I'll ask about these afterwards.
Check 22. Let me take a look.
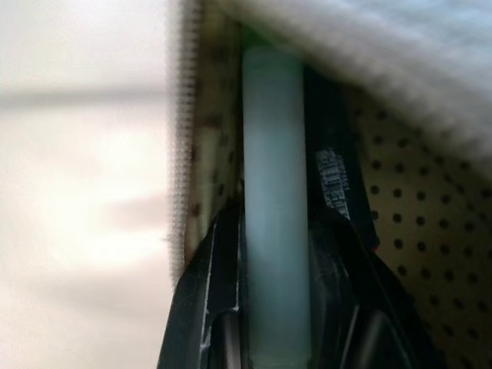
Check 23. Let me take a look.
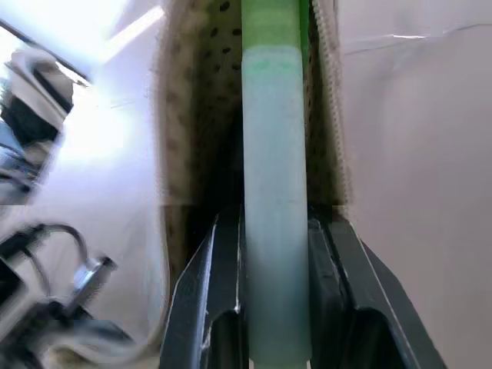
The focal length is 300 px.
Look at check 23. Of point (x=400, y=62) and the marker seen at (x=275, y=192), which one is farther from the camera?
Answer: point (x=400, y=62)
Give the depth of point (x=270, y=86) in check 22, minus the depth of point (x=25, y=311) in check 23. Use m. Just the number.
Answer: -0.109
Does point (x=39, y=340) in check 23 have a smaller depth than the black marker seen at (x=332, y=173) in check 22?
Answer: no
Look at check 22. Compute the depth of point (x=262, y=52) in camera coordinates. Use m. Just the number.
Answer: 0.070
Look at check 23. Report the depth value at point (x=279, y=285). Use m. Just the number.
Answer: 0.066
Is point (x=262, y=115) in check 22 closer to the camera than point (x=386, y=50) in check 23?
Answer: yes
